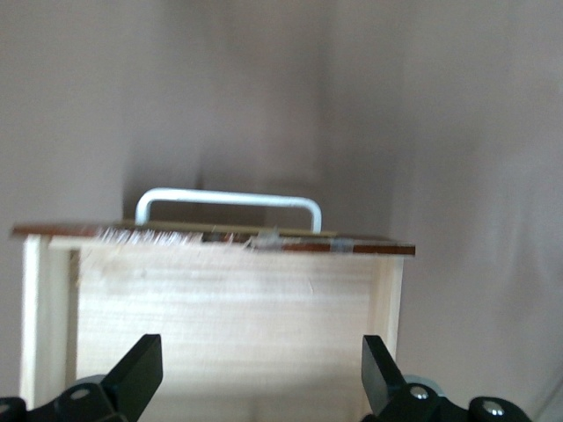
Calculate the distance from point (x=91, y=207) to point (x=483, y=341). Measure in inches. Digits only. 23.6
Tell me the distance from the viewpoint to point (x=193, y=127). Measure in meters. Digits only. 0.436
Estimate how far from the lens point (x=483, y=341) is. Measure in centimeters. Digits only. 52.5
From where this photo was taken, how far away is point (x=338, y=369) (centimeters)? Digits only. 37.2
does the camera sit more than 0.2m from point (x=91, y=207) Yes
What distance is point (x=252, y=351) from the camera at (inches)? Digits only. 14.1
